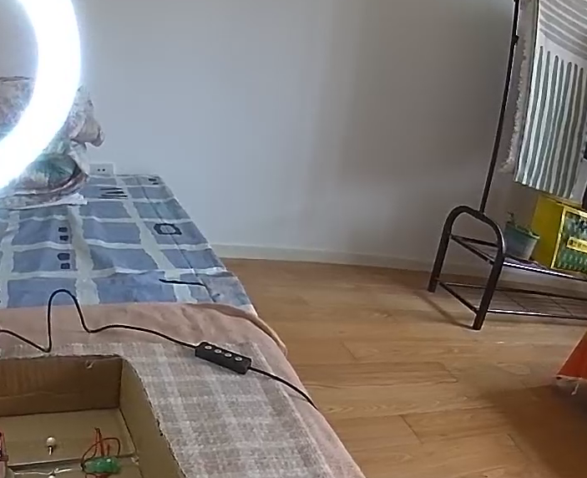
The camera sees point <266, 290> at a depth of 5.7 ft.
Of point <526, 205> and point <219, 411>, the one in front from the camera's view is point <219, 411>.
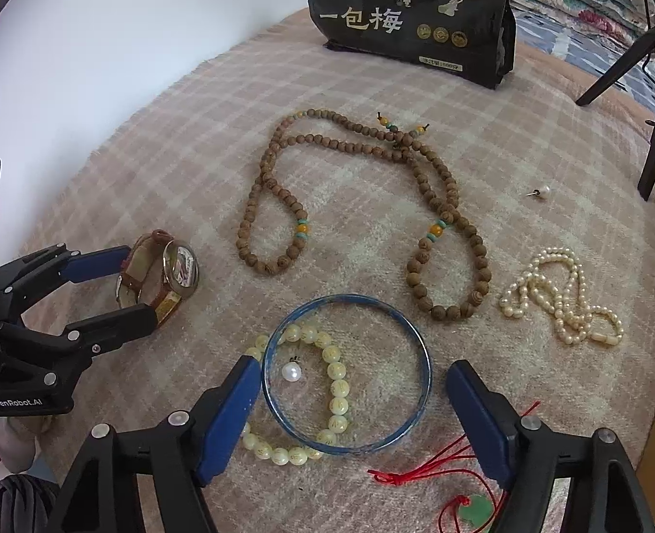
The camera sees point <353, 526> at a depth of 0.3 ft.
Of point <420, 502> and point <226, 115>, the one in front from the camera's view is point <420, 502>.
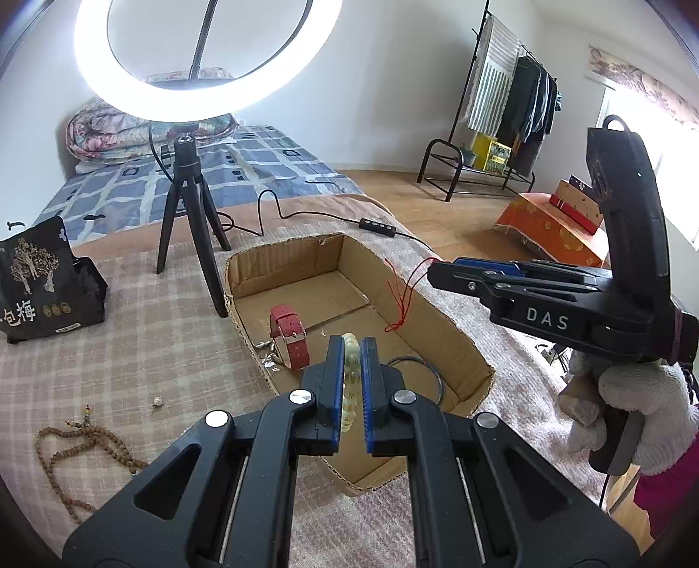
The camera sees point <273, 255> at a depth of 1.0 ft.
Of point <393, 279> and point <456, 129>, the one in front from the camera's view is point <393, 279>.
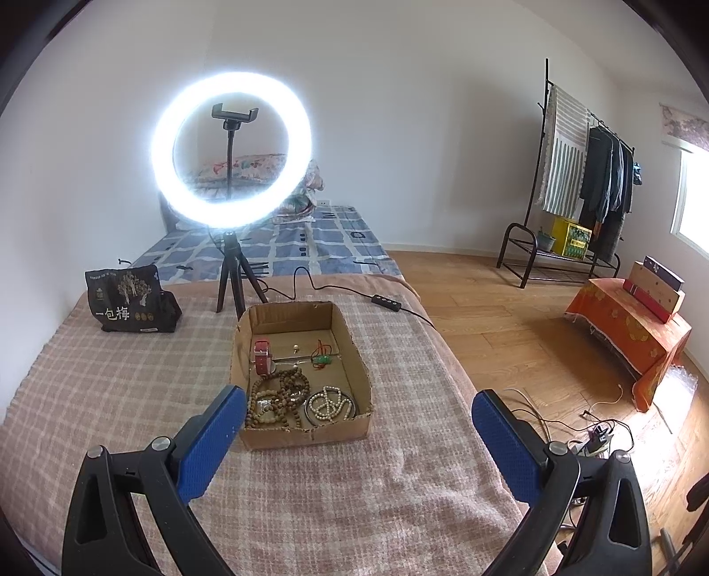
The camera sees point <467, 164> at a depth of 5.4 ft.
Of point <573, 199> and point <329, 415>, the one in front from the camera's view is point <329, 415>.
